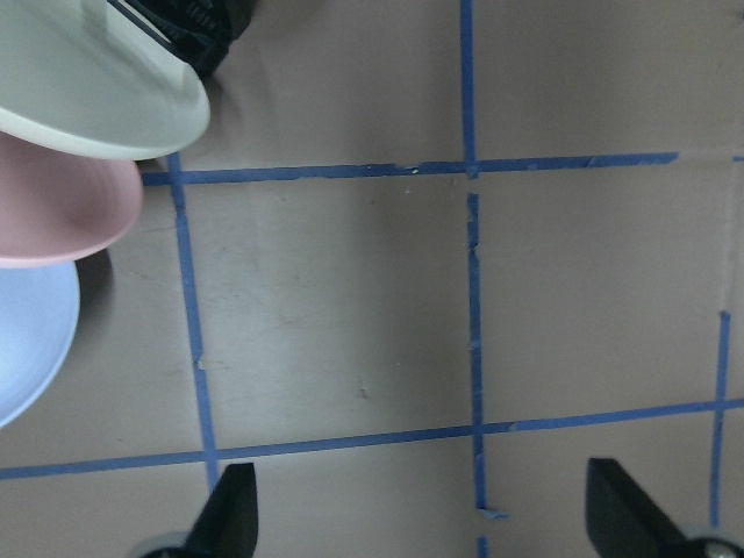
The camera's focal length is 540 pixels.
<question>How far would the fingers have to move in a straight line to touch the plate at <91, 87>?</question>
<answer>30.9 centimeters from the fingertips.</answer>
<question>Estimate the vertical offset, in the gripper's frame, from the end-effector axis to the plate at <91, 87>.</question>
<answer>Go 15.6 centimeters up.</answer>
